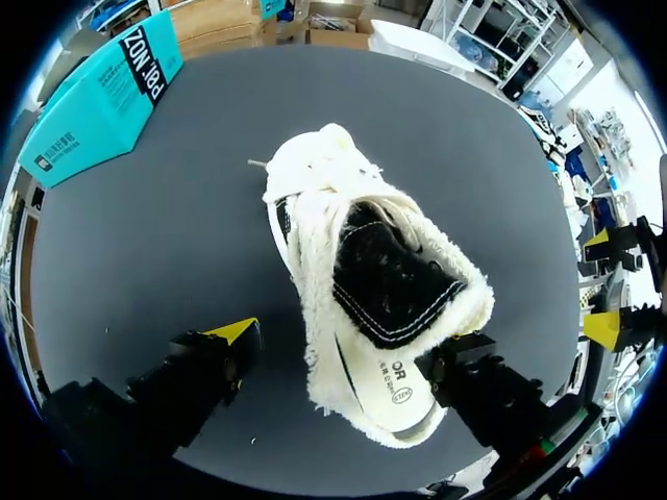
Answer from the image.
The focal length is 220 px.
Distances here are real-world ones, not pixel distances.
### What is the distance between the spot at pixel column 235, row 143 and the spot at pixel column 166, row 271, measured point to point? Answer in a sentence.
Going straight from the spot at pixel column 235, row 143 to the spot at pixel column 166, row 271 covers 5.8 in.

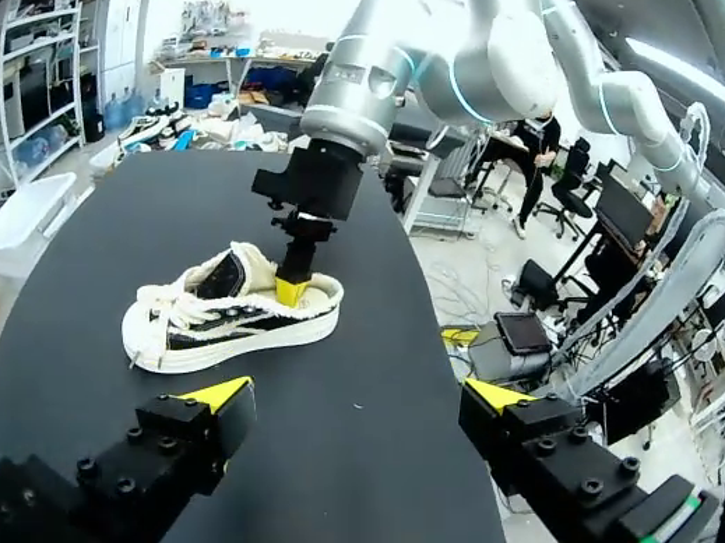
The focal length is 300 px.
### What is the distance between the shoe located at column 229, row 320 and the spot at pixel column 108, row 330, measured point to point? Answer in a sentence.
Going straight from the shoe located at column 229, row 320 to the spot at pixel column 108, row 330 covers 7.7 in.

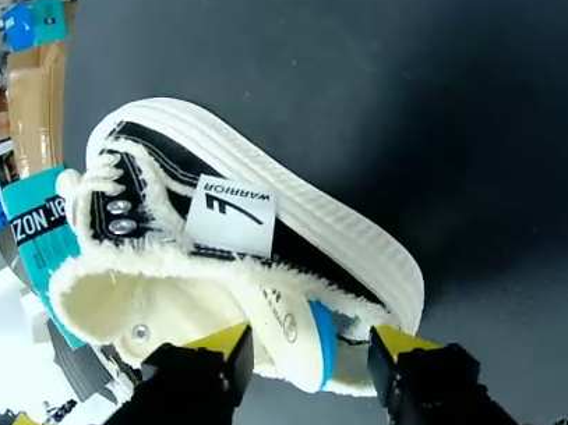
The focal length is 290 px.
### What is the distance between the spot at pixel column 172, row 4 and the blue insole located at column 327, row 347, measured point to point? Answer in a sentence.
Going straight from the spot at pixel column 172, row 4 to the blue insole located at column 327, row 347 covers 8.8 in.

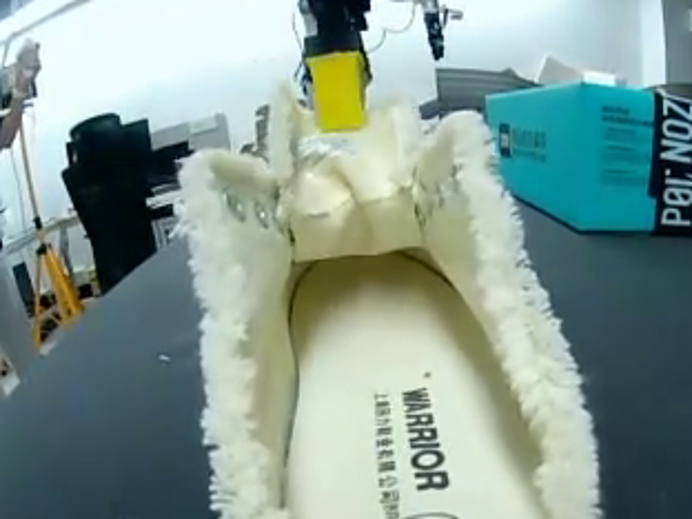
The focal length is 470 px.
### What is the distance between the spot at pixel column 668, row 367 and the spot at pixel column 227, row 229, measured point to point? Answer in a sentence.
Going straight from the spot at pixel column 668, row 367 to the spot at pixel column 227, row 229 covers 7.7 in.

